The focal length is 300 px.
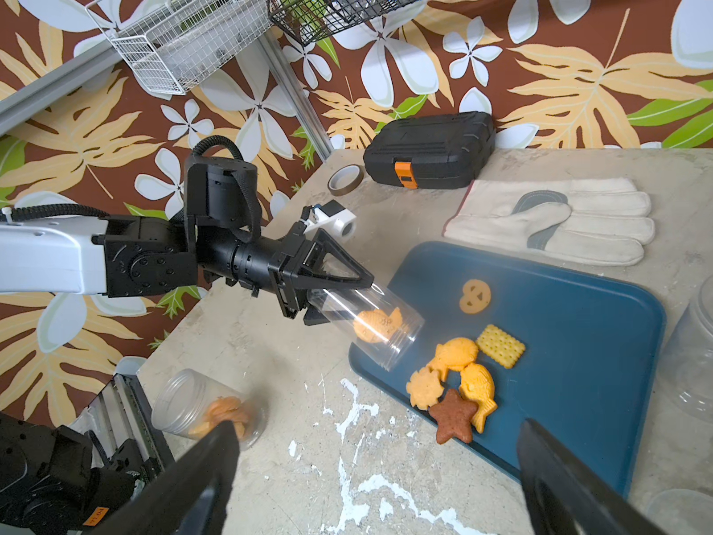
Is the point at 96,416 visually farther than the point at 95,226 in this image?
Yes

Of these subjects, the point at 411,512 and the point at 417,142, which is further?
the point at 417,142

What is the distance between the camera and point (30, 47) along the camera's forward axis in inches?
19.73

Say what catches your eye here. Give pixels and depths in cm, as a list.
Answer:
- blue tray (574, 347): 30.1 cm

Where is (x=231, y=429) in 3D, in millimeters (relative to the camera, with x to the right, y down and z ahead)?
(-38, 46, 95)

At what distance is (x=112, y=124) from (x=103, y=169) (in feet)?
0.260

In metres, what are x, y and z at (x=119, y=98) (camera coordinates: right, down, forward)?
(-0.437, -0.293, 0.586)

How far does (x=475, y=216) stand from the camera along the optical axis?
46.1 centimetres

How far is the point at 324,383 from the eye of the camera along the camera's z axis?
425 mm

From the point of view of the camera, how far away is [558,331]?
0.317 m

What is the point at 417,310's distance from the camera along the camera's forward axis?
419mm

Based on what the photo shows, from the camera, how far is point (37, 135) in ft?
1.730

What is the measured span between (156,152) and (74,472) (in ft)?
1.719

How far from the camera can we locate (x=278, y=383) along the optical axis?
0.464m

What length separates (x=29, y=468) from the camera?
1.117 feet

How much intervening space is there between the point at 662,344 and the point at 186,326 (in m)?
0.778

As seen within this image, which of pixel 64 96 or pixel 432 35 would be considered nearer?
pixel 432 35

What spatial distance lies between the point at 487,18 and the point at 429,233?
1.012 feet
